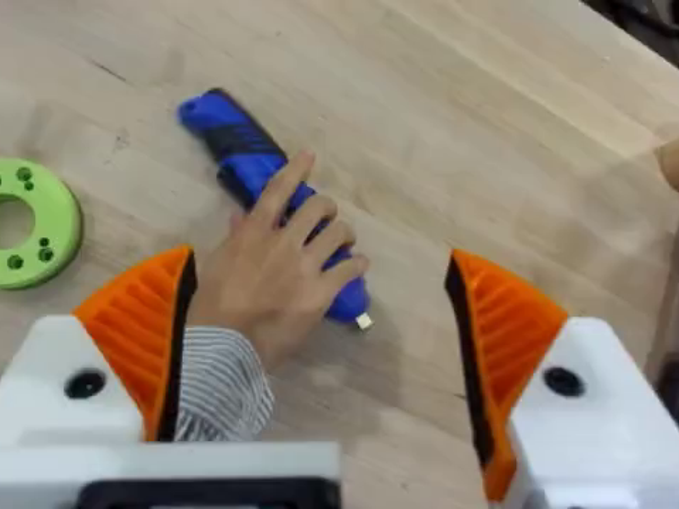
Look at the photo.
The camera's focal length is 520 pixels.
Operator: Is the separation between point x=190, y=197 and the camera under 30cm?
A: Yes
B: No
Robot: B
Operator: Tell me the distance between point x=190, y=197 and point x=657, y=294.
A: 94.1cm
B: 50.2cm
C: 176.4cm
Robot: B
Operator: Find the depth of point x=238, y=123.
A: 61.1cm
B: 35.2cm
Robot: B
